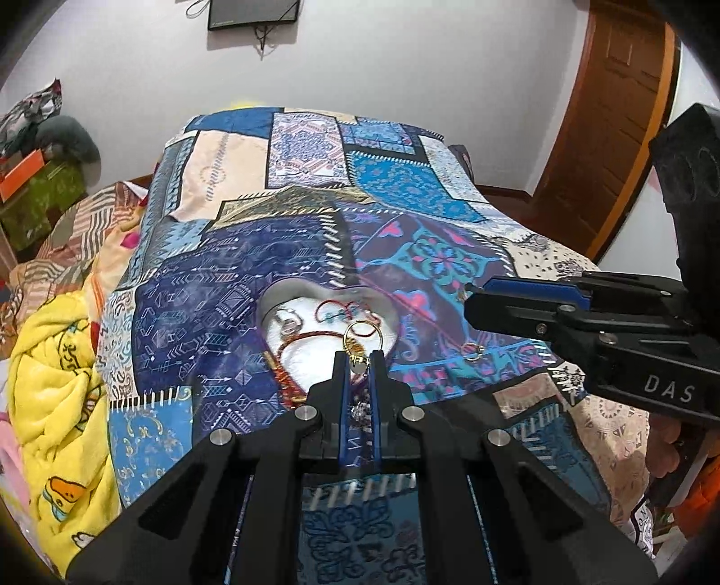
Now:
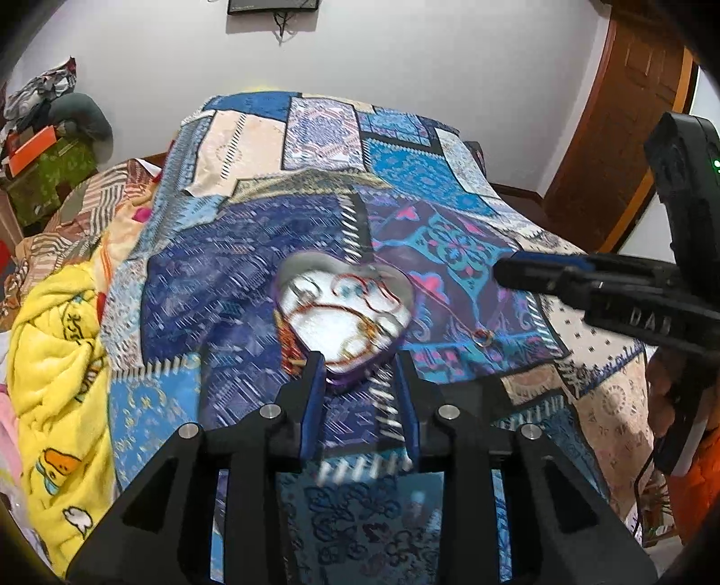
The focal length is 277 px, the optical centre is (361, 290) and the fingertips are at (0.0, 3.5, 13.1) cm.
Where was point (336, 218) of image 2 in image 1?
[318, 241]
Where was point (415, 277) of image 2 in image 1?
[400, 296]
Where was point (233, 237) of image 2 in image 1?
[217, 265]
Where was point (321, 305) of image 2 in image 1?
[305, 333]
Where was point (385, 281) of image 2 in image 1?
[369, 302]
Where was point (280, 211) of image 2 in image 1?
[261, 236]
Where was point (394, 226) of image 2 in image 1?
[377, 244]
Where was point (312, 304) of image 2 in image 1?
[296, 333]
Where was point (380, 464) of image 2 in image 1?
[372, 487]
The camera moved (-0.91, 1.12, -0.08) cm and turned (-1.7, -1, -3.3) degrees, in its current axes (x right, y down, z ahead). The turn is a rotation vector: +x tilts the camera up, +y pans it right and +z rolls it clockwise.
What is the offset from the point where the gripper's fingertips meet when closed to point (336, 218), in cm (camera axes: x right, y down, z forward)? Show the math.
Same point in image 1: (318, 241)
Lens distortion: small
With the camera's turn undone = (318, 241) rotated by (1.7, 1, 3.3) degrees = (326, 230)
Shift in y = 230 - 218 = 12 px
Pixels from centre = 230 - 290 = -60 px
Depth = (focal length · move down - pixels from centre · move ahead) / shift = (277 · 1.12 - (-60) · (-0.08)) / 12 = (310.24 - 4.8) / 12 = 305.44 / 12 = 25.5 cm
Right of the camera = (x - centre x) · depth / focal length = (336 - 361) · 25.5 / 277 = -2.3 cm
Down from the camera = (y - centre y) · depth / focal length = (218 - 290) · 25.5 / 277 = -6.6 cm
Offset = (right, down, depth) - fingertips = (-2.3, -6.6, 25.5) - (0.0, 3.5, 13.1) = (-2.3, -10.1, 12.4) cm
Would closing now pinch that exact spot? no
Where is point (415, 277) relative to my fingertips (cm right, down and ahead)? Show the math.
Same point in image 1: (400, 296)
Lens distortion: small
With the camera's turn undone = (400, 296) rotated by (1.7, 1, 3.3) degrees = (405, 290)
Shift in y = 290 - 277 = 13 px
Pixels from centre = 290 - 290 = 0 px
Depth = (focal length · move down - pixels from centre · move ahead) / shift = (277 · 1.12 - 0 · (-0.08)) / 13 = (310.24 - 0) / 13 = 310.24 / 13 = 23.9 cm
Right of the camera = (x - centre x) · depth / focal length = (415 - 361) · 23.9 / 277 = 4.7 cm
Down from the camera = (y - centre y) · depth / focal length = (277 - 290) · 23.9 / 277 = -1.1 cm
Offset = (right, down, depth) - fingertips = (4.7, -1.1, 23.9) - (0.0, 3.5, 13.1) = (4.7, -4.6, 10.8) cm
Would closing now pinch that exact spot? no
